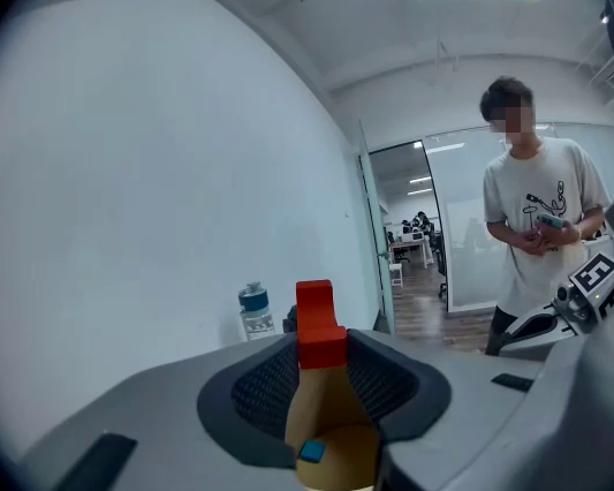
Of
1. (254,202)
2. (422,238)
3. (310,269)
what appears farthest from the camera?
(422,238)

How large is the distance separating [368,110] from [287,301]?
265.1 centimetres

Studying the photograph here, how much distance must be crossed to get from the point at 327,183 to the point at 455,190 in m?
1.728

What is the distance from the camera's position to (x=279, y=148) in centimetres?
75.2

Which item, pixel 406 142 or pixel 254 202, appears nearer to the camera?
pixel 254 202

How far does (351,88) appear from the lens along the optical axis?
198.3 centimetres

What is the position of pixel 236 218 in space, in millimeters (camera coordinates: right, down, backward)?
(-219, -83, -522)

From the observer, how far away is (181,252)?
37.0 centimetres

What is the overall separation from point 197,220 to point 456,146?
103.86 inches

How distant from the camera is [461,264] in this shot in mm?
1731

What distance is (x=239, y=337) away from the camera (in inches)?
18.24

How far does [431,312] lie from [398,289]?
112.2cm

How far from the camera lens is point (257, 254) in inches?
22.85

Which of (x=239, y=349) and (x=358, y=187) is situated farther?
(x=358, y=187)

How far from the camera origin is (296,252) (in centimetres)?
77.7

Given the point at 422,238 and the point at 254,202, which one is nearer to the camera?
the point at 254,202

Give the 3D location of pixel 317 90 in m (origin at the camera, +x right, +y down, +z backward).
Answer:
(0.093, -2.013, -1.794)

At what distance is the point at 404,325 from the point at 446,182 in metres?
1.904

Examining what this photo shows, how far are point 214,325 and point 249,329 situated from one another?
0.108m

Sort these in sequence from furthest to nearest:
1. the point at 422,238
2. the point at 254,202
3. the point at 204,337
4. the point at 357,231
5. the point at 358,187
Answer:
the point at 422,238 → the point at 358,187 → the point at 357,231 → the point at 254,202 → the point at 204,337

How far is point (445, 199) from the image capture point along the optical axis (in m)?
1.725

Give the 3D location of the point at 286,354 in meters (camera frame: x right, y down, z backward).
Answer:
(-0.013, 0.064, -0.093)

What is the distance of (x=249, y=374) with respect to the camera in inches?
2.54
